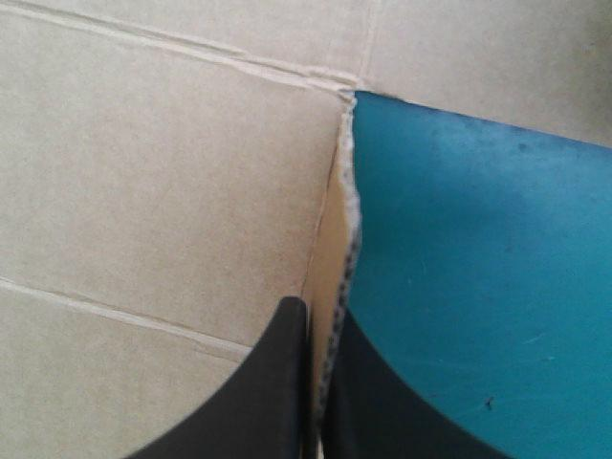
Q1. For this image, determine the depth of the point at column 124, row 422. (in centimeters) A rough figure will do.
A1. 20 centimeters

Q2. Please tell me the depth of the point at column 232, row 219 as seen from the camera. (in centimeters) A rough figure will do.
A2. 16 centimeters

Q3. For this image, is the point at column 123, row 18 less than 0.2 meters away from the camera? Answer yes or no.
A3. yes

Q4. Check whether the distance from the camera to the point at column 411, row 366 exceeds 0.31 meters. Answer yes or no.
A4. no

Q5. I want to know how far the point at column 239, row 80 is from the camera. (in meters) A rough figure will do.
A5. 0.15 meters

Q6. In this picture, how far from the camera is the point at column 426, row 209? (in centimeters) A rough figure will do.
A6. 15 centimeters

